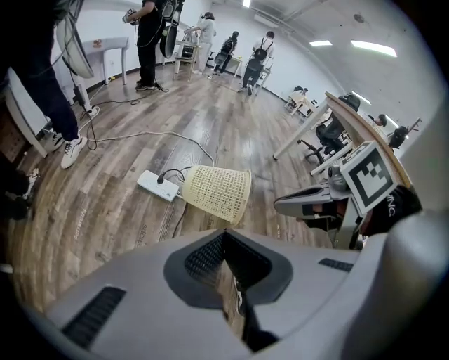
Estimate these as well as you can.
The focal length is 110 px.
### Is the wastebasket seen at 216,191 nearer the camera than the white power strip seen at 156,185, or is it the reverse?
the wastebasket

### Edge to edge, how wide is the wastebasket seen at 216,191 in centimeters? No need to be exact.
26 centimeters

